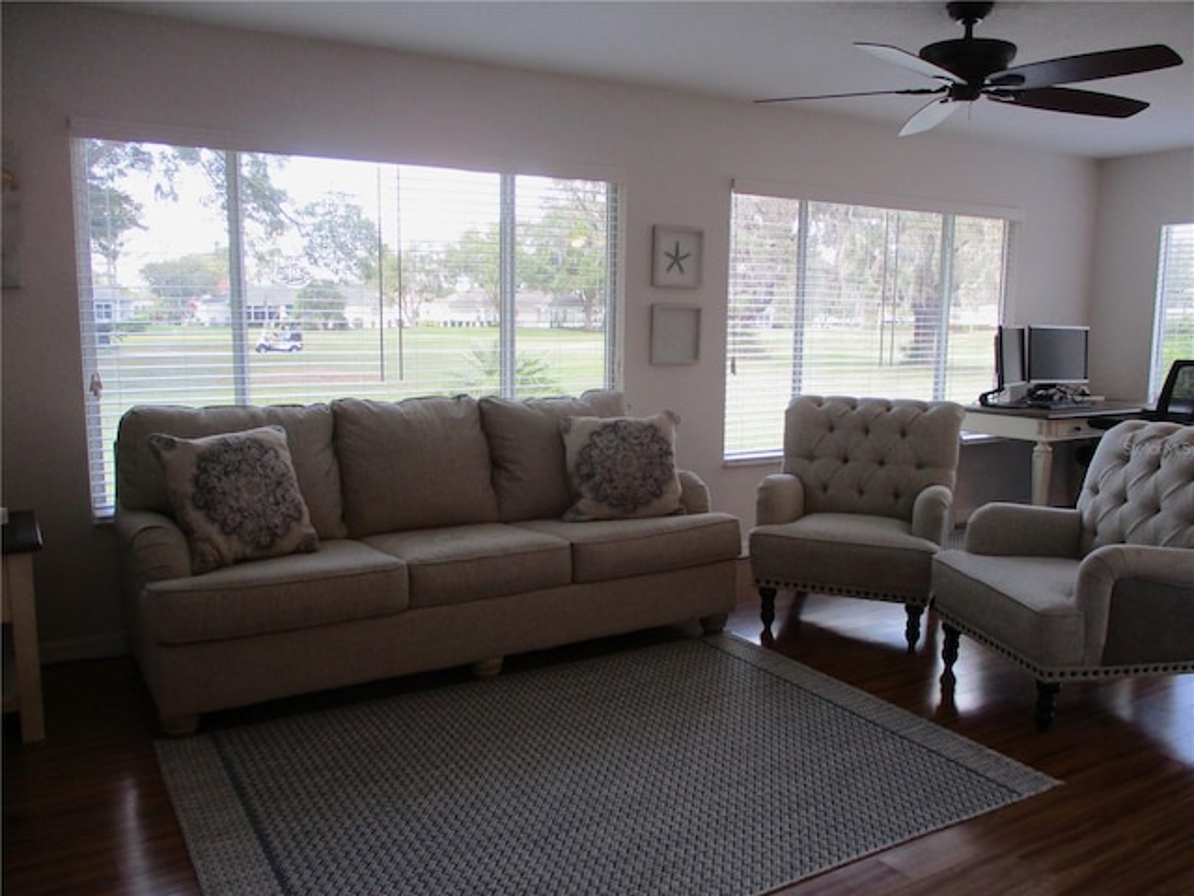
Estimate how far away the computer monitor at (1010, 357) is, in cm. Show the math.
Endpoints: (1009, 326), (1010, 385)
Real size ≈ 34.6 cm
Size in pixels = √((1010 − 1009)² + (385 − 326)²) = 59 px
Focal length ≈ 920 px
Depth = focal length × real size ÷ size in pixels = 920 × 34.6 ÷ 59 = 539.5 cm
